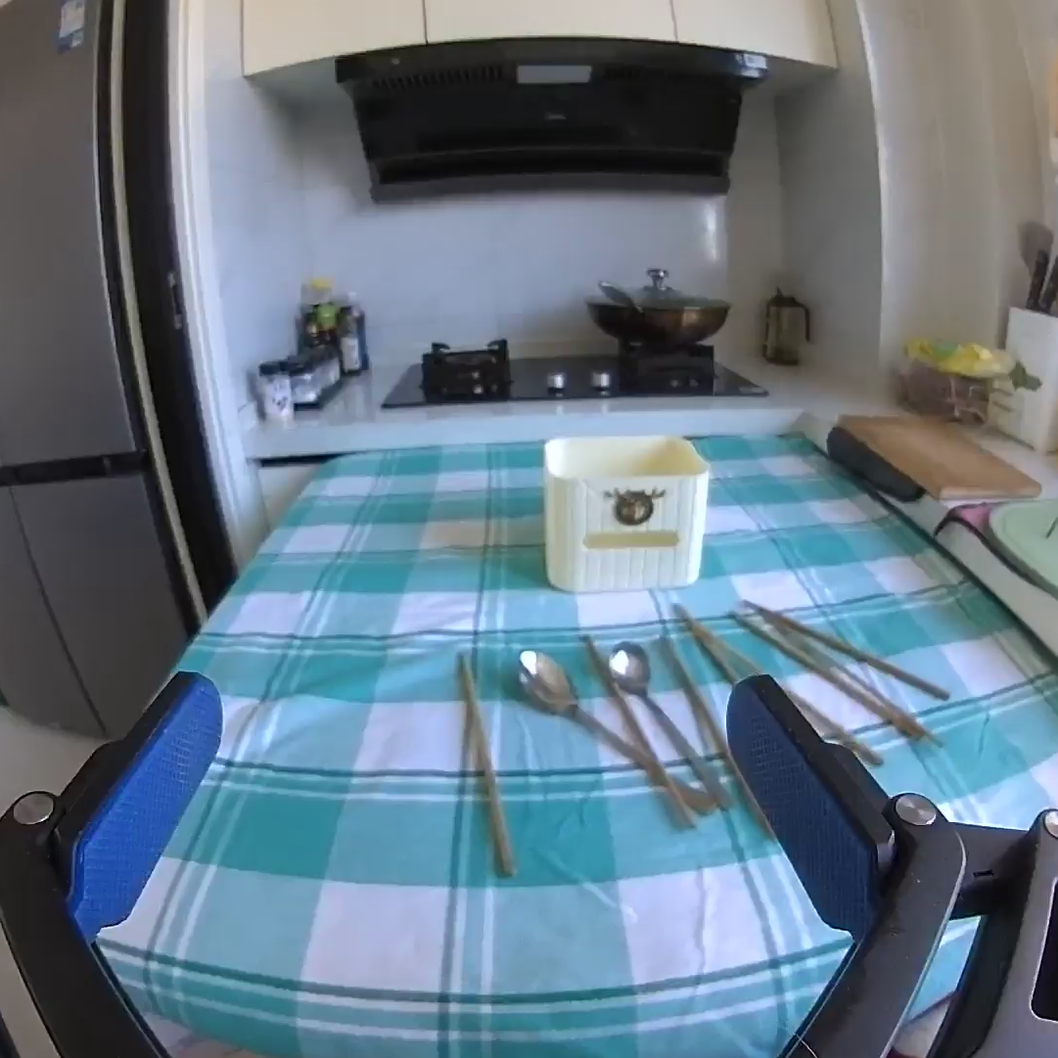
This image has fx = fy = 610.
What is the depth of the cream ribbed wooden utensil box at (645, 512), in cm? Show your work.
Actual span ≈ 16.1 cm
Edge pixels: (545, 516), (706, 511)
Span in pixels = √((706 - 545)² + (516 - 511)²) = 161 px
Depth = focal length · actual span / span in pixels = 610 · 16.1 / 161 = 61.0 cm
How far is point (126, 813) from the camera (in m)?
0.073
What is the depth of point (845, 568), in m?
0.594
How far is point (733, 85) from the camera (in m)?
1.004
